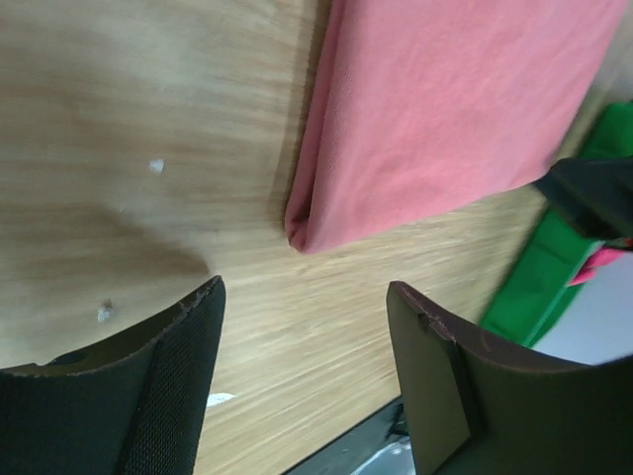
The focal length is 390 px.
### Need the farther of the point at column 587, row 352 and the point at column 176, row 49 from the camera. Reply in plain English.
Of the point at column 587, row 352 and the point at column 176, row 49, the more remote from the camera is the point at column 587, row 352.

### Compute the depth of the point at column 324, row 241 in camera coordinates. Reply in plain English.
Along the camera's viewing axis, the point at column 324, row 241 is 16.2 centimetres out.

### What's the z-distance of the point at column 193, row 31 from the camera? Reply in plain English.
The camera sees the point at column 193, row 31 at a depth of 10.3 centimetres.

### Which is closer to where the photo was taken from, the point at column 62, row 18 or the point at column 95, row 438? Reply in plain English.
Between the point at column 62, row 18 and the point at column 95, row 438, the lens is nearest to the point at column 95, row 438.

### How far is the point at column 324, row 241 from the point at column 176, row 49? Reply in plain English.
The distance from the point at column 324, row 241 to the point at column 176, row 49 is 8.8 centimetres.

